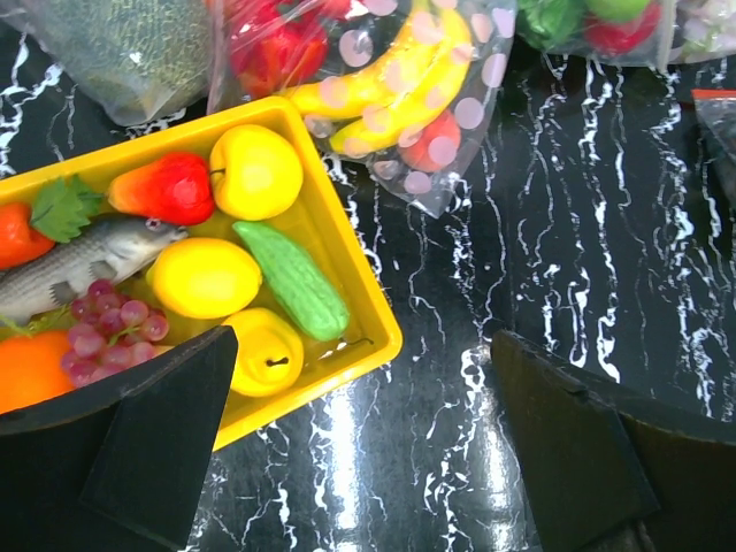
- Depth reading at the point at (350, 450)? In cm, please. No need to be exact. Just the number.
= 42
- Please tell me whether the point at (553, 221) or the point at (107, 397) is farther from the camera.
= point at (553, 221)
- Check which of the point at (664, 74) and the point at (435, 184) is farther from the camera.
= point at (664, 74)
- Is the point at (499, 481) less than 19 centimeters out from the lens? Return a boolean.
= false
- Depth of the point at (522, 51) from the viewer? In cm, please. No need to be exact. Just the number.
= 53
- Tell me the distance between the point at (350, 450) and the point at (107, 397). In cm, please. No need to be exact. Just the number.
= 36
